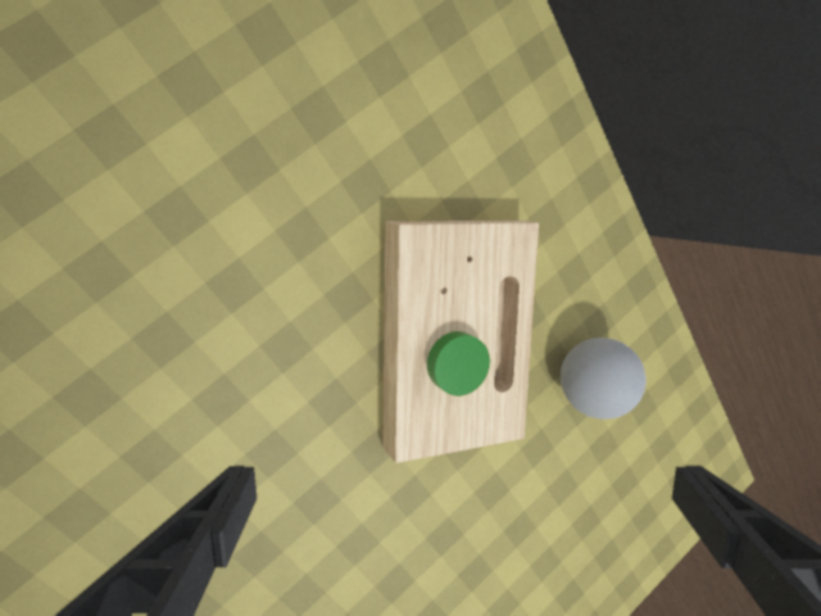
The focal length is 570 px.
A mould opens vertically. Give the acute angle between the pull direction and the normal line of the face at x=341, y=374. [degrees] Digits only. 0
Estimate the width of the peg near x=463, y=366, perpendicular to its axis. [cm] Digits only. 4
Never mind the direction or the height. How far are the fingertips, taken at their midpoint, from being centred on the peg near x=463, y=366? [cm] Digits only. 12
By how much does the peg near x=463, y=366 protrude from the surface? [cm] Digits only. 1
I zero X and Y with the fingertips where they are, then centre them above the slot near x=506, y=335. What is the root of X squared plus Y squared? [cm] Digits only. 15
